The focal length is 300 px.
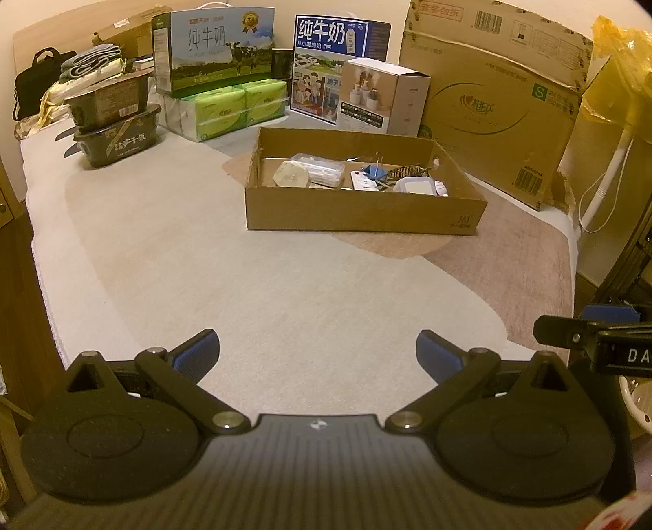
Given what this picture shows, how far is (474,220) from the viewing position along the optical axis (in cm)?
40.9

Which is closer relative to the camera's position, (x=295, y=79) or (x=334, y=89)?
(x=334, y=89)

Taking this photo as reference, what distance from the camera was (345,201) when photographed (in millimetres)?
368

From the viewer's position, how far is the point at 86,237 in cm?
35.1

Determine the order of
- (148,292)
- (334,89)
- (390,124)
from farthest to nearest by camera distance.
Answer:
1. (334,89)
2. (390,124)
3. (148,292)

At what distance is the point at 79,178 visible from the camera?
466 mm

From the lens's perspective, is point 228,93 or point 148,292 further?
point 228,93

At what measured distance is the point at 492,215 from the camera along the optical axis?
19.00 inches

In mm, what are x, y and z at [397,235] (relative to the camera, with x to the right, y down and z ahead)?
(109, -33, 411)

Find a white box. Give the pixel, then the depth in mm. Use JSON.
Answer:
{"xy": [383, 102], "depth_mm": 506}

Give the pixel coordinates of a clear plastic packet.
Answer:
[320,167]

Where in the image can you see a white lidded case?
(412, 186)

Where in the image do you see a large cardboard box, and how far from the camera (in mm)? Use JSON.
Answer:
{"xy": [496, 102], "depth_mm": 468}

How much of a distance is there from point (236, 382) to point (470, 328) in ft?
0.831

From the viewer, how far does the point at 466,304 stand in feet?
1.094

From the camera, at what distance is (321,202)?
36.5 centimetres

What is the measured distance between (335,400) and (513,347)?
21.7 cm

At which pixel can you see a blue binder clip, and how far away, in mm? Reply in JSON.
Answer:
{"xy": [375, 170], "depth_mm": 489}

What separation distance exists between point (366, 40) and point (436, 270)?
510 millimetres

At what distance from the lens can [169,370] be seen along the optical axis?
78 mm

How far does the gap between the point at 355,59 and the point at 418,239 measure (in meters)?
0.409

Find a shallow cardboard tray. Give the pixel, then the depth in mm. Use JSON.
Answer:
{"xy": [359, 214], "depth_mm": 384}

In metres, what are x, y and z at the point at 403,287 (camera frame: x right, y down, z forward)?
(0.099, 0.033, 0.345)
